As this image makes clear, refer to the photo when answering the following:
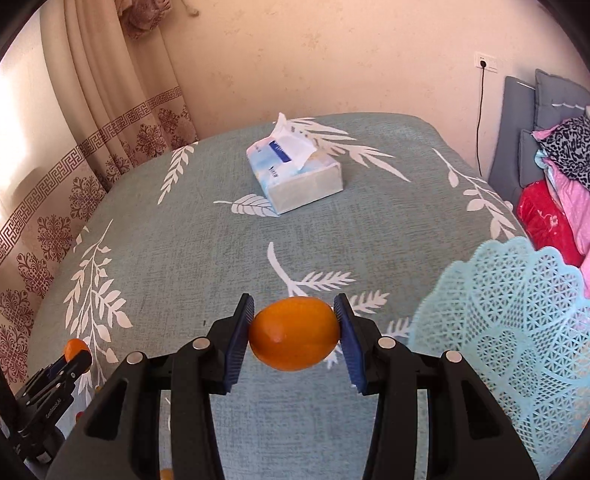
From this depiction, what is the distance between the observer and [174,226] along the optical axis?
0.297 meters

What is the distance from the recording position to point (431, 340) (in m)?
0.128

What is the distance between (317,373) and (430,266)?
0.466 feet

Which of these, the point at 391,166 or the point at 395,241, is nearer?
the point at 395,241

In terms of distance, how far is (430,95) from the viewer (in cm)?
80.2

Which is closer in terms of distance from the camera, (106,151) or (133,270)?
(133,270)

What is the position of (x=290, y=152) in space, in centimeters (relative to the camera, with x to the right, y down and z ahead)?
(-0.5, -10.6, 26.6)

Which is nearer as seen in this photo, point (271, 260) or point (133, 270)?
point (271, 260)

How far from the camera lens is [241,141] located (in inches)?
15.56

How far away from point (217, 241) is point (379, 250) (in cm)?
18.2

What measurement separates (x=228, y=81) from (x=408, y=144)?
0.868m

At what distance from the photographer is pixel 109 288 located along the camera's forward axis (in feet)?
0.801

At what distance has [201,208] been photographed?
314mm

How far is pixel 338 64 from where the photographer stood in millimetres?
756

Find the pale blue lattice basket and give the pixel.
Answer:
[519,327]

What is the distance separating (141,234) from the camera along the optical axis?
30.4 centimetres

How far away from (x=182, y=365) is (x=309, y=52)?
1060mm

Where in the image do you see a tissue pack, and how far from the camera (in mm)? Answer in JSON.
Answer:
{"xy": [295, 177], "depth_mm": 245}

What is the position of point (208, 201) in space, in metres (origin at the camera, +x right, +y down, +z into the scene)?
(-0.128, -0.057, 0.323)
